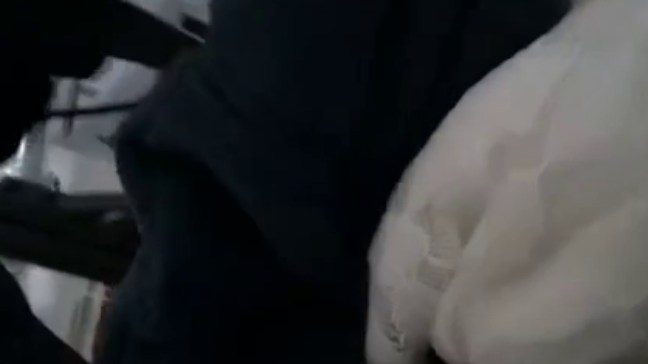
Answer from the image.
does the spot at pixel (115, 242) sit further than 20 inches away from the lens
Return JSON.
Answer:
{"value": false}
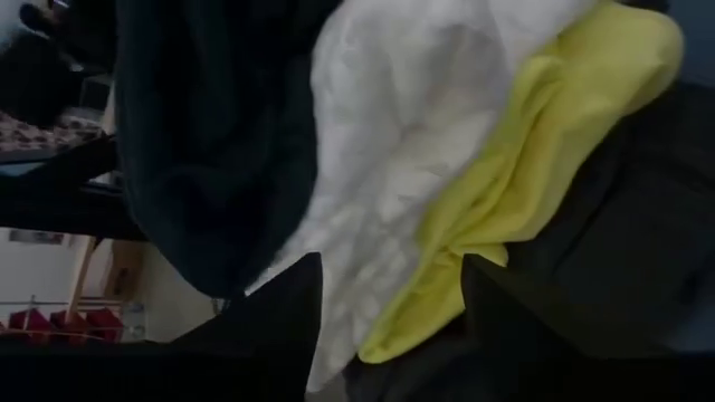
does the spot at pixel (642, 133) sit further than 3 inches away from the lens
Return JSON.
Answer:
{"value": true}
